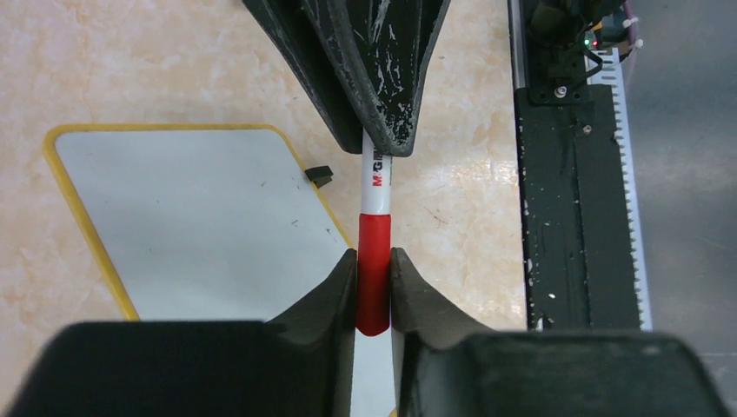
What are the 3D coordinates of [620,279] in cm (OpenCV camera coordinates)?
(26.8, 7.7, 40.4)

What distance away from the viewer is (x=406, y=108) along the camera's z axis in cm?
11.4

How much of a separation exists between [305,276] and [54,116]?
36.8 cm

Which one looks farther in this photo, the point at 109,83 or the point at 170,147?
the point at 109,83

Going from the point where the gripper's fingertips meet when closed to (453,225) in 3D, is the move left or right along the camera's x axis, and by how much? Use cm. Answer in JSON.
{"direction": "right", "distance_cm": 8.7}

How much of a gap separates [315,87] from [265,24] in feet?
0.069

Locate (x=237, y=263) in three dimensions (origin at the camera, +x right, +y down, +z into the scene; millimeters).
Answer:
(-103, 41, 281)

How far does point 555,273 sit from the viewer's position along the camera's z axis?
40.8 centimetres

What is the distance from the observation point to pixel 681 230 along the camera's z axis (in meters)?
0.416

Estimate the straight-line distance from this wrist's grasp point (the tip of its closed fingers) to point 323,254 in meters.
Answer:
0.208

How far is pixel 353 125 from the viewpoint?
118 millimetres

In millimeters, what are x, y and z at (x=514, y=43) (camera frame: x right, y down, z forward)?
(172, -204, 459)

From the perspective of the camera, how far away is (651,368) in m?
0.032

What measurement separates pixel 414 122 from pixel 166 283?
0.201 meters

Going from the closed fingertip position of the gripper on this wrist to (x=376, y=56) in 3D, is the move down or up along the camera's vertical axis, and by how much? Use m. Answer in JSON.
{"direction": "up", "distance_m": 0.060}

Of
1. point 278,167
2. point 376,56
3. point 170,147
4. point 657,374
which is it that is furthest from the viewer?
point 278,167

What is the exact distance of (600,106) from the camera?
1.445 ft

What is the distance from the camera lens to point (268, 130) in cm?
39.1

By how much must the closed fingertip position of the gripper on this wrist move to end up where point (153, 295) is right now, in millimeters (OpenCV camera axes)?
(-135, 34, 78)

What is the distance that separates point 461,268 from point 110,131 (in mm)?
338

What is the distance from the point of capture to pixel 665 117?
1.449ft

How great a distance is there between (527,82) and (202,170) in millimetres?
371

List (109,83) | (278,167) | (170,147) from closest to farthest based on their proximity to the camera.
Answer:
(170,147)
(278,167)
(109,83)

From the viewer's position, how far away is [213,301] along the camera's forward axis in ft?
0.829

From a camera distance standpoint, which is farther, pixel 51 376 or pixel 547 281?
pixel 547 281

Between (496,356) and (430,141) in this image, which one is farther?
(430,141)

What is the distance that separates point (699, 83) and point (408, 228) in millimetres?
399
